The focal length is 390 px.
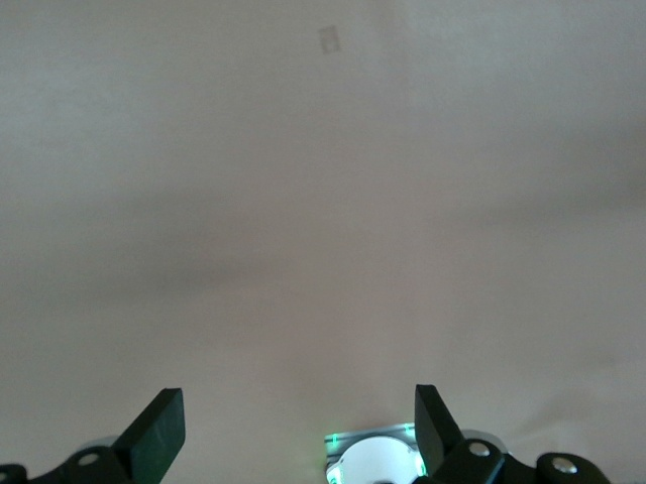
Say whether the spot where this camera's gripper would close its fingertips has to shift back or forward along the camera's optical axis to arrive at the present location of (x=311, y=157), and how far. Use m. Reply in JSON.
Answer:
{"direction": "forward", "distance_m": 0.376}

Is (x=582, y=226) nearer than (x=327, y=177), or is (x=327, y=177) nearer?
(x=327, y=177)

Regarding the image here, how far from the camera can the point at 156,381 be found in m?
0.649

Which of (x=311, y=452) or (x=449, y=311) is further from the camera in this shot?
(x=311, y=452)

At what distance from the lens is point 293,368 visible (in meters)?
0.655

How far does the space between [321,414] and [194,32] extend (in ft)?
2.041

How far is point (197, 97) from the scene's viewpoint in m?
0.508

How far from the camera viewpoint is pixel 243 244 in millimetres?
577

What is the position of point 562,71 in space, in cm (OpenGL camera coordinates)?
(31.8, 23.6, -52.1)

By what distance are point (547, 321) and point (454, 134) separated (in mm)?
358

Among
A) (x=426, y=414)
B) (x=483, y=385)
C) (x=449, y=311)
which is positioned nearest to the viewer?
(x=426, y=414)

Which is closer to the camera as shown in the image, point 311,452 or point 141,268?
point 141,268

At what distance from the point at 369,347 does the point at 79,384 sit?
48.6 centimetres

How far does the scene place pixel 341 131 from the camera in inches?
20.92

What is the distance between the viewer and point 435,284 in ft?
2.024

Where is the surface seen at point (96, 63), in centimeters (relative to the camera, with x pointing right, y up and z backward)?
(-29.0, 23.2, -48.9)

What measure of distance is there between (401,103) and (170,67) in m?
0.303

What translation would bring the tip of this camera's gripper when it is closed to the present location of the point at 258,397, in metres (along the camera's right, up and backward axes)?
(-0.105, -0.198, -0.507)

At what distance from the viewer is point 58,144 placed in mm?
518

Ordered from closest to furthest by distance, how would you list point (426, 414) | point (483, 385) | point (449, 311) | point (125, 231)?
point (426, 414) → point (125, 231) → point (449, 311) → point (483, 385)

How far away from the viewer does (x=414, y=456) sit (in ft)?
2.349

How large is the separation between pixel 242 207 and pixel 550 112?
1.477 feet

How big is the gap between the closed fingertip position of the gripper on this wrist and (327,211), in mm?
419

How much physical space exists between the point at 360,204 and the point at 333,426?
0.408m

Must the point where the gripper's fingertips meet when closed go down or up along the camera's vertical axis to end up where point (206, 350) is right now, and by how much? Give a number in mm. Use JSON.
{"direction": "down", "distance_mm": 107}

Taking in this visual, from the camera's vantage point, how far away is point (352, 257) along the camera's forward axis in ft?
1.948

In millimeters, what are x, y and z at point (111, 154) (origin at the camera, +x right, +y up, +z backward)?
(-291, 124, -526)
